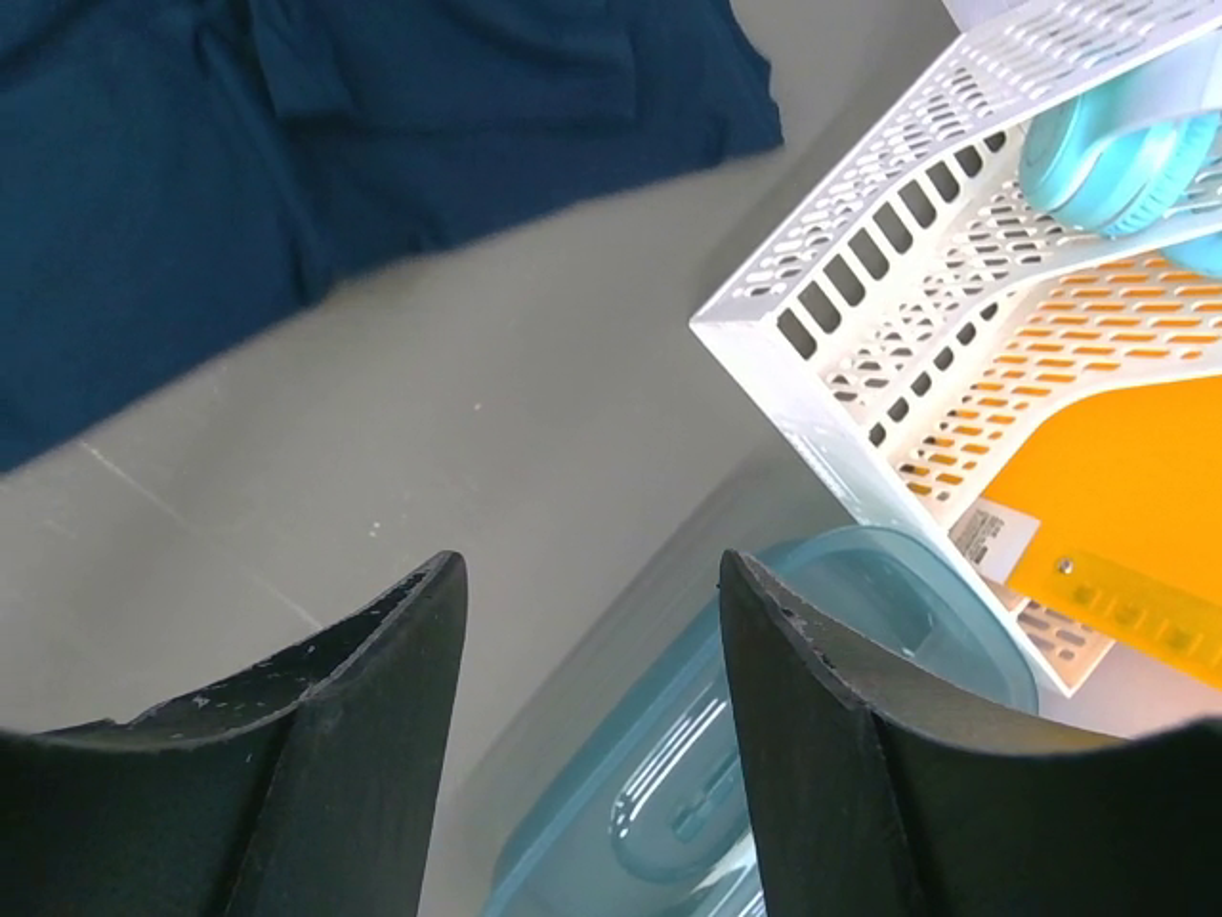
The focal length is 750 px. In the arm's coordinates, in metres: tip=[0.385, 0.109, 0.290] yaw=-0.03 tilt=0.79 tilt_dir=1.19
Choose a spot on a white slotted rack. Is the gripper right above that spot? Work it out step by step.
White slotted rack: pixel (860, 335)
Going straight down, the gripper lands at: (430, 433)
Offset right in the image ≈ 0.259 m
Offset up in the image ≈ 0.057 m
Image right, in the arm's axes = (cos(yaw), sin(yaw)) = (cos(-0.03), sin(-0.03)) = (1.000, -0.030)
Image up, in the arm's axes = (-sin(yaw), cos(yaw)) = (0.030, 1.000)
Move = offset right · image right + offset up · image up = 0.259 · (1.000, -0.030) + 0.057 · (0.030, 1.000) = (0.261, 0.049) m
Goal = tip + move = (0.385, 0.109) + (0.261, 0.049) = (0.646, 0.158) m
Distance to move = √(0.261² + 0.049²) = 0.266 m
Lined up (within 0.02 m)? 0.266 ≥ 0.02, so no
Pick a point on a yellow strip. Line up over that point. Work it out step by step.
Yellow strip: pixel (1127, 598)
Going straight down, the gripper lands at: (430, 433)
Offset right in the image ≈ 0.328 m
Offset up in the image ≈ -0.078 m
Image right, in the arm's axes = (cos(yaw), sin(yaw)) = (cos(-0.03), sin(-0.03)) = (1.000, -0.030)
Image up, in the arm's axes = (-sin(yaw), cos(yaw)) = (0.030, 1.000)
Move = offset right · image right + offset up · image up = 0.328 · (1.000, -0.030) + (-0.078) · (0.030, 1.000) = (0.326, -0.088) m
Goal = tip + move = (0.385, 0.109) + (0.326, -0.088) = (0.711, 0.021) m
Distance to move = √(0.326² + (-0.088)²) = 0.338 m
Lined up to begin with (within 0.02 m)? 0.338 ≥ 0.02, so no
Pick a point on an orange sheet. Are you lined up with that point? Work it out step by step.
Orange sheet: pixel (1098, 449)
Going straight down, the gripper lands at: (430, 433)
Offset right in the image ≈ 0.356 m
Offset up in the image ≈ -0.007 m
Image right, in the arm's axes = (cos(yaw), sin(yaw)) = (cos(-0.03), sin(-0.03)) = (1.000, -0.030)
Image up, in the arm's axes = (-sin(yaw), cos(yaw)) = (0.030, 1.000)
Move = offset right · image right + offset up · image up = 0.356 · (1.000, -0.030) + (-0.007) · (0.030, 1.000) = (0.356, -0.018) m
Goal = tip + move = (0.385, 0.109) + (0.356, -0.018) = (0.741, 0.091) m
Distance to move = √(0.356² + (-0.018)²) = 0.356 m
Lined up (within 0.02 m)? 0.356 ≥ 0.02, so no
